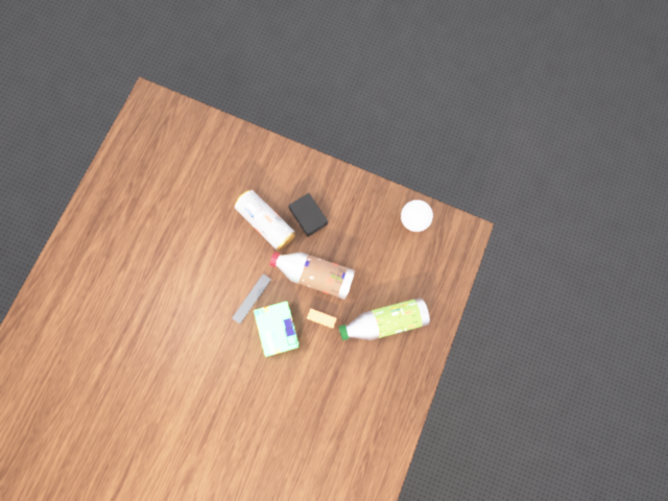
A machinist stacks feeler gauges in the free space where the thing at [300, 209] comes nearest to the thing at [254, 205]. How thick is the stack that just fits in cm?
2.0

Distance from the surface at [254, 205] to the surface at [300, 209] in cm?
9.6

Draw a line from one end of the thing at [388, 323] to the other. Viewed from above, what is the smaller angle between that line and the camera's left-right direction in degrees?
15

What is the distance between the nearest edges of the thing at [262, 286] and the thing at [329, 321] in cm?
10.3

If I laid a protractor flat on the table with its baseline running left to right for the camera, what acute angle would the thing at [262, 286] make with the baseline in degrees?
57

